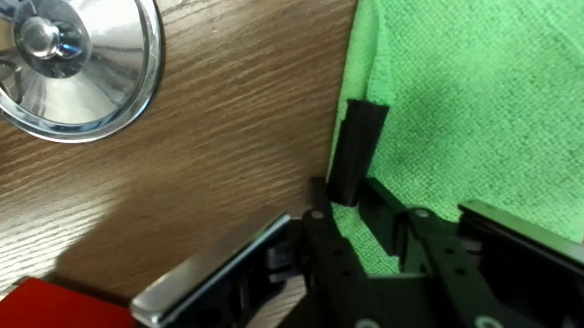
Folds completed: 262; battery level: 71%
1. Is the gap between the camera and the wooden desk near (x=237, y=114) smaller than 0.3 metres?
Yes
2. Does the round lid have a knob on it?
Yes, it does
3. Judging by depth only, is pixel (x=29, y=194) nearer to the viewer than the black strip near (x=358, y=146)?
No
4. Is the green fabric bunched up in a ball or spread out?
Spread out
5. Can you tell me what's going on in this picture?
A black robotic gripper reaches over a wooden surface toward the edge of a green cloth, with a shiny metal lid and a red object nearby.
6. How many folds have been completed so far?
262 folds
7. Can you tell if pixel (x=164, y=177) is closer to the camera than pixel (x=160, y=309)?
No
8. Compute the norm of the vector from the black strip near (x=358, y=146) to the wooden desk near (x=237, y=114). Answer in m. Just the number.
0.063
